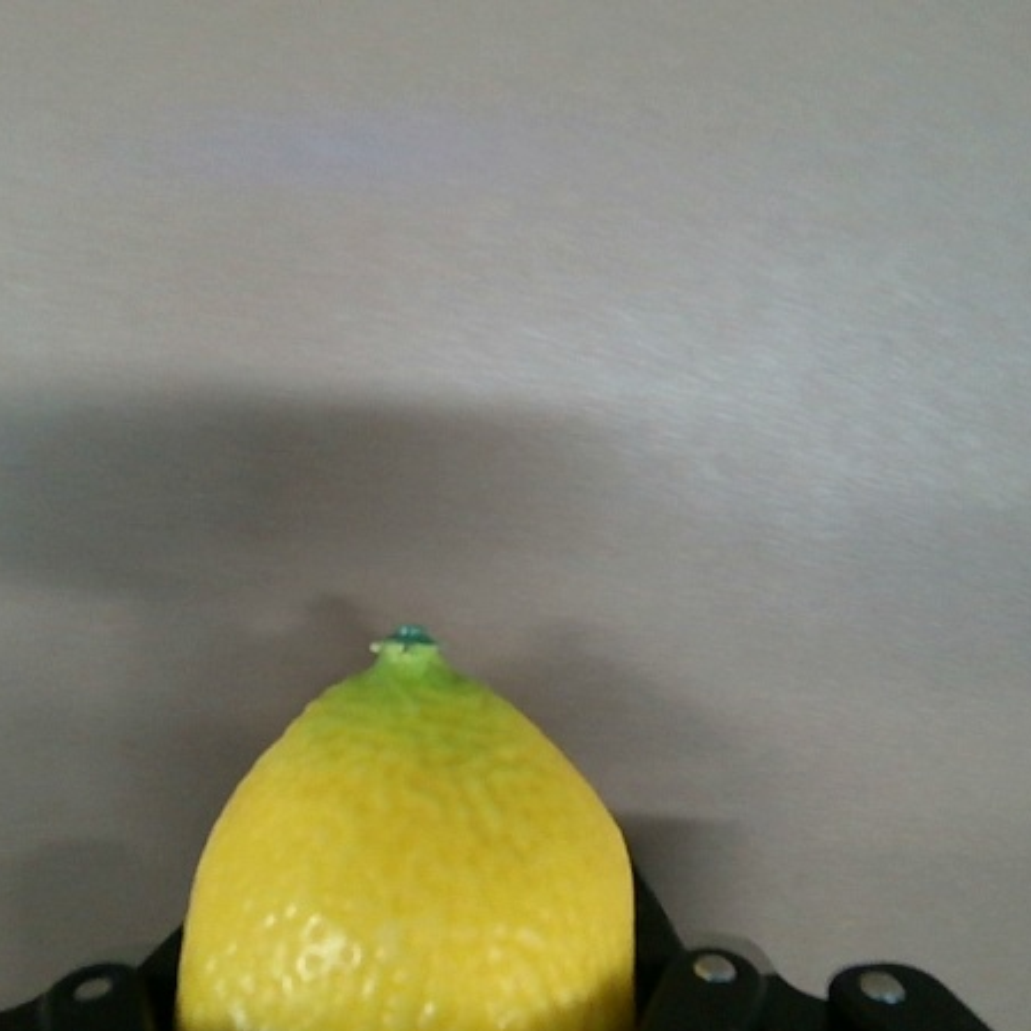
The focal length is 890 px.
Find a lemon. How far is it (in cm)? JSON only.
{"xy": [409, 924], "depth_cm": 9.4}
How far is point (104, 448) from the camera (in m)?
0.15
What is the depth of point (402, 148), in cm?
14.4
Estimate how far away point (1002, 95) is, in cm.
14.3
